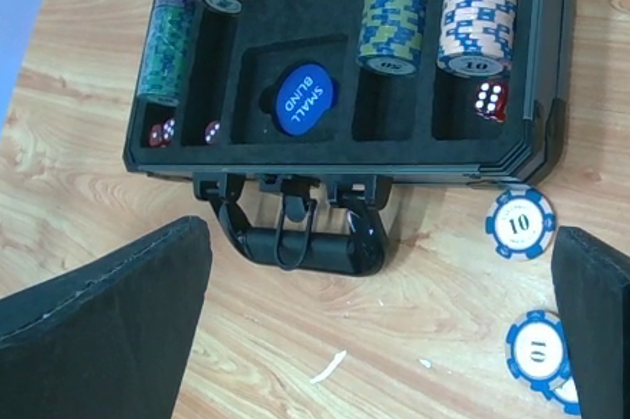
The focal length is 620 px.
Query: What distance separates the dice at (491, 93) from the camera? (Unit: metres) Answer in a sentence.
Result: The range from the camera to the dice at (491, 93) is 0.313 m.
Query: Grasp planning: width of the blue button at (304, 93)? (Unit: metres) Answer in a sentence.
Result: The real width of the blue button at (304, 93) is roughly 0.047 m.
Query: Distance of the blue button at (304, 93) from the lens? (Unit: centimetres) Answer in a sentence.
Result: The range from the camera to the blue button at (304, 93) is 40.2 cm.
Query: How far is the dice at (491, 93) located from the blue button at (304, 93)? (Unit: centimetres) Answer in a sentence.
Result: The real-world distance between the dice at (491, 93) and the blue button at (304, 93) is approximately 14.1 cm.
